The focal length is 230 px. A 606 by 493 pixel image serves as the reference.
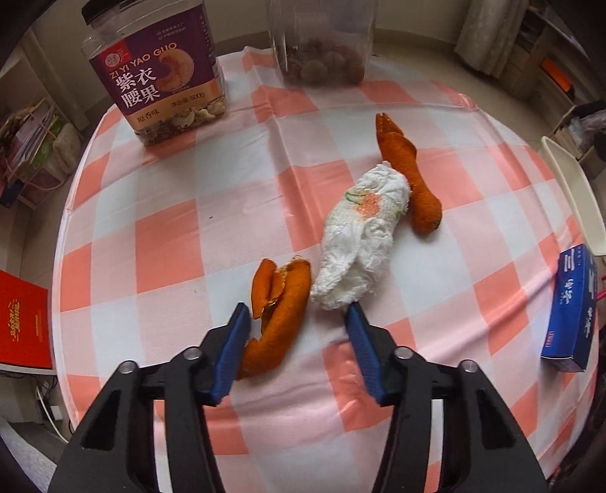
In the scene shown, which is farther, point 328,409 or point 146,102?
point 146,102

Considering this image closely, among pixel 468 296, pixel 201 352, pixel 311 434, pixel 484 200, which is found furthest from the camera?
pixel 484 200

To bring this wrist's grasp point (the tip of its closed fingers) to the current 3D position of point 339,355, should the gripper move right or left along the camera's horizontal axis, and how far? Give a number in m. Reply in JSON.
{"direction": "right", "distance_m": 0.022}

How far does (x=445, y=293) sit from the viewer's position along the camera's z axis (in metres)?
0.124

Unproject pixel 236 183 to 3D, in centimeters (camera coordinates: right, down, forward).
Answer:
(-4.3, -4.6, 15.3)

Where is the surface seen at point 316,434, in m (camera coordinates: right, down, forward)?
(0.010, 0.100, 0.099)

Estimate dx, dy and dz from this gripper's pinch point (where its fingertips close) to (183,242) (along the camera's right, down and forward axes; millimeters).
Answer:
(-75, -40, 10)

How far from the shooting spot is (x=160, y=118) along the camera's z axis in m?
0.153

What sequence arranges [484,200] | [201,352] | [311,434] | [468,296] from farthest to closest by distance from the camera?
[484,200] → [468,296] → [311,434] → [201,352]

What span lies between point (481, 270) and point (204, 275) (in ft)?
0.609

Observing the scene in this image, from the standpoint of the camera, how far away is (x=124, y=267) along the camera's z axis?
0.136 meters

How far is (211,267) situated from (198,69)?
0.495ft

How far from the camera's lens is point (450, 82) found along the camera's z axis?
207 millimetres

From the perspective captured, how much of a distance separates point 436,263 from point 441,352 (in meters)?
0.056

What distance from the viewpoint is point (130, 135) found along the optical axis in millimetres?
185

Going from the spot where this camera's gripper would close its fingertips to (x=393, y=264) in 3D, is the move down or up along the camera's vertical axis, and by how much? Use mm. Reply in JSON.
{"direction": "up", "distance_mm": 27}

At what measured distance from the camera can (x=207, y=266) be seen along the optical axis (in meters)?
0.134

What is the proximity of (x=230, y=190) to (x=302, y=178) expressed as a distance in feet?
0.161

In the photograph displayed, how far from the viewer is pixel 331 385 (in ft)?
0.356

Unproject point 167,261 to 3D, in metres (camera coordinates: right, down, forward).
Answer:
(-0.086, 0.007, 0.136)

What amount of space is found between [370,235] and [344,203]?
23mm

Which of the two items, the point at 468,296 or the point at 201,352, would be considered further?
the point at 468,296

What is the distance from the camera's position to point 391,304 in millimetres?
124

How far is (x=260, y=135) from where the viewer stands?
166 millimetres

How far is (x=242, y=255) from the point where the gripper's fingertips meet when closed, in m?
0.046

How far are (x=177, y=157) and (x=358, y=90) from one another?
7.22 inches

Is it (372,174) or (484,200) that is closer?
(372,174)
